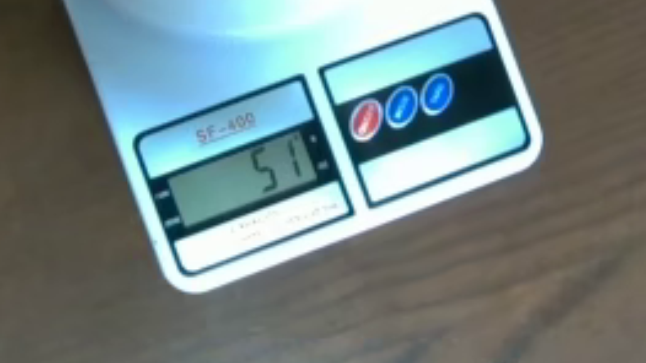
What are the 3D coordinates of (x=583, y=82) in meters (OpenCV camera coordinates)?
(0.102, -0.040, 0.335)

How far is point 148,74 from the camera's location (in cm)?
28.5

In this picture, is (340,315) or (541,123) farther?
(541,123)

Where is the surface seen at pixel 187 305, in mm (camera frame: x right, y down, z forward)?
(-52, 47, 299)

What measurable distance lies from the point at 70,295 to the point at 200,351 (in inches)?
2.10

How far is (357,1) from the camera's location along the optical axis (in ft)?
0.985

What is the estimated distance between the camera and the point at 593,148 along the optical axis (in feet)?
1.090

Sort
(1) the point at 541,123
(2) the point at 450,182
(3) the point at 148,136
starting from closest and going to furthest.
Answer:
(3) the point at 148,136 < (2) the point at 450,182 < (1) the point at 541,123

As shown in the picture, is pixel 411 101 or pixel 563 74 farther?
pixel 563 74

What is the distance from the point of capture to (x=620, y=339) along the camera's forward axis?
32.3cm

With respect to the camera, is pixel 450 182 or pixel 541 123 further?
pixel 541 123

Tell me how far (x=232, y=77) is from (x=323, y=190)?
53 mm

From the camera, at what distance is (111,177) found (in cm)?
30.1

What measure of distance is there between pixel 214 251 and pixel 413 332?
0.083 meters

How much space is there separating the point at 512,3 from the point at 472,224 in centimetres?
9.2

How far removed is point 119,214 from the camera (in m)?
0.299

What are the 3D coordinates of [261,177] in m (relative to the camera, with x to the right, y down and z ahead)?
(-0.024, -0.001, 0.293)

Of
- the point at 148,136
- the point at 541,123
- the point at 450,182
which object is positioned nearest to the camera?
the point at 148,136

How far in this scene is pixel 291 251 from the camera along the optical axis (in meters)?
0.294

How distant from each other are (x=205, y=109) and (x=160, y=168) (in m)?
0.027

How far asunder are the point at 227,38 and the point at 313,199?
2.62 inches

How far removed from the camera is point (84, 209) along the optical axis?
0.297 m

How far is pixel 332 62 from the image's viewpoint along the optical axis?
0.298 m
